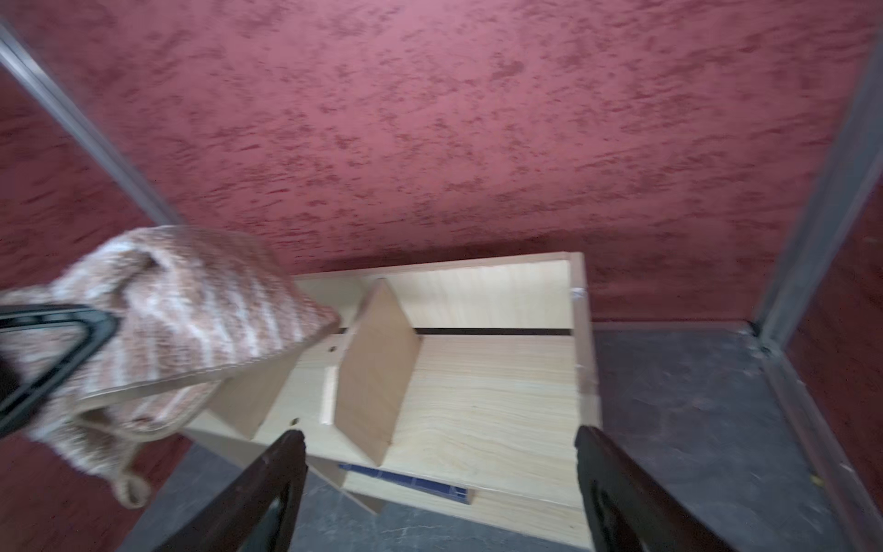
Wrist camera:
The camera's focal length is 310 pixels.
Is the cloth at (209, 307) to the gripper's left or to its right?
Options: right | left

left

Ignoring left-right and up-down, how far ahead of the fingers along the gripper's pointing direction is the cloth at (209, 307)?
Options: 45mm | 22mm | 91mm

91mm

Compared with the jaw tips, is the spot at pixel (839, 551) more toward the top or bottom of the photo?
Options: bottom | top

bottom

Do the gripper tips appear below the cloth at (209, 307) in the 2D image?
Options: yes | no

yes

